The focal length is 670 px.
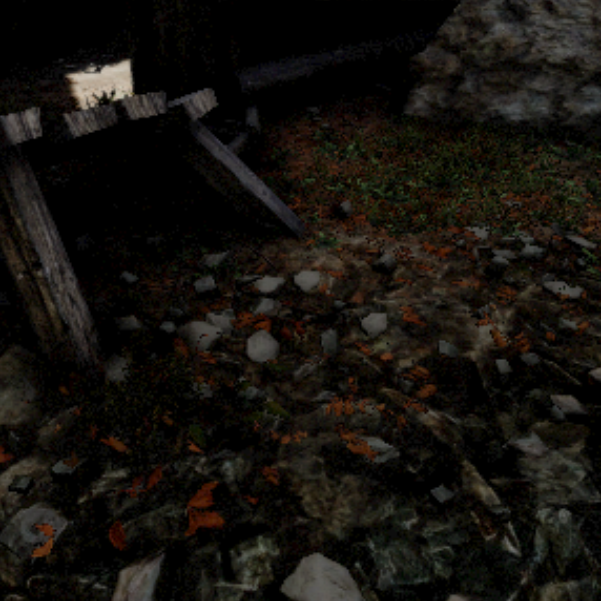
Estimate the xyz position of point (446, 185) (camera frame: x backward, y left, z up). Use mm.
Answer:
(-3395, -719, 591)

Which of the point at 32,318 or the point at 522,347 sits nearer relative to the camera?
the point at 32,318

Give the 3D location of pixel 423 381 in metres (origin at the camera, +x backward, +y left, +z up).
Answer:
(-2.31, -0.39, -0.25)

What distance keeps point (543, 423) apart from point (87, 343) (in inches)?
57.4

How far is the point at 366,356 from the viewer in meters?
2.41

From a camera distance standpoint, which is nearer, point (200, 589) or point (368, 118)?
point (200, 589)

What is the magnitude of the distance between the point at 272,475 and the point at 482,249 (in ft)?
5.19

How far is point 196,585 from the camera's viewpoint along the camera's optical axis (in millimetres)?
1757

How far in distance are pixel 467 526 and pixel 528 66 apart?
3565 millimetres

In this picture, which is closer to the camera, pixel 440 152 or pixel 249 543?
pixel 249 543

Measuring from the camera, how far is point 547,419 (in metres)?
2.19

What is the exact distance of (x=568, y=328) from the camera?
2.27 metres

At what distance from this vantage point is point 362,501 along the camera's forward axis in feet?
6.38

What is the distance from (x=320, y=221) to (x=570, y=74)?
7.68ft

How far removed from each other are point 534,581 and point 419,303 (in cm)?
108

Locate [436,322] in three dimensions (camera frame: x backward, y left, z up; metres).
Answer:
(-2.56, -0.49, -0.06)

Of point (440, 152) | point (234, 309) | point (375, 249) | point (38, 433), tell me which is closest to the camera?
point (38, 433)

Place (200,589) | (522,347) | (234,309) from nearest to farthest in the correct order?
(200,589), (522,347), (234,309)

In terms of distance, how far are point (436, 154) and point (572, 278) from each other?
3.91 feet

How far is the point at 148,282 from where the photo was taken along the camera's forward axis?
2751 millimetres

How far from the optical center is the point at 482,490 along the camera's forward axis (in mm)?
1976

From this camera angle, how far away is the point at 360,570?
1797mm

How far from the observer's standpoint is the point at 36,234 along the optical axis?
6.88ft
